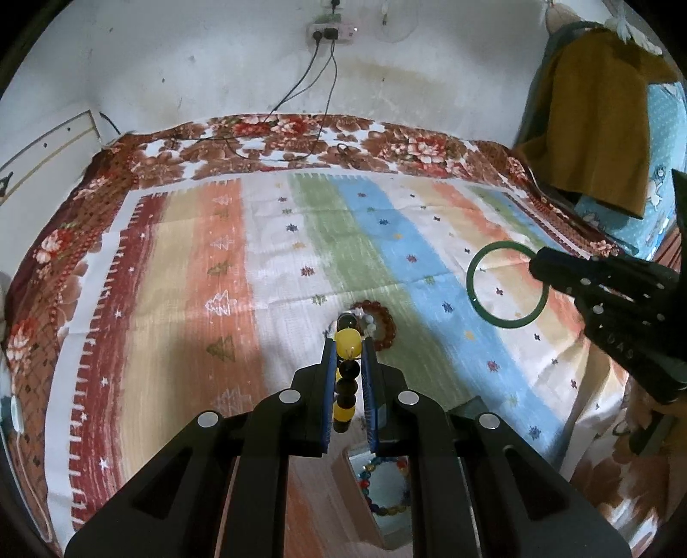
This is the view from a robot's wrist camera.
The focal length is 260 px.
Depth estimate for the point at x=167, y=258, please. (Unit: millimetres) Tell me briefly.

358 mm, roughly.

Please tell me the depth of the point at x=262, y=407 as seen from the camera. (Unit: millimetres) Tell me briefly.

Maybe 67 mm.

Camera distance of the point at x=161, y=235 (millimetres)? Tell me briefly.

The camera is 392 mm from the point at x=161, y=235.

Can you tell me which is farther away, the point at x=478, y=113 or the point at x=268, y=213? Tell me briefly.

The point at x=478, y=113, by depth.

Compute the depth of the point at x=126, y=266 in camera coordinates. (Unit: millimetres) Tell me briefly.

328 mm.

Camera distance of the point at x=296, y=252 (millimetres)? Tell me briefly.

Looks like 422 mm.

what is distance between the point at x=268, y=213 and the point at x=296, y=252
(Unit: millimetres) Tell me briefly.

roughly 130 mm

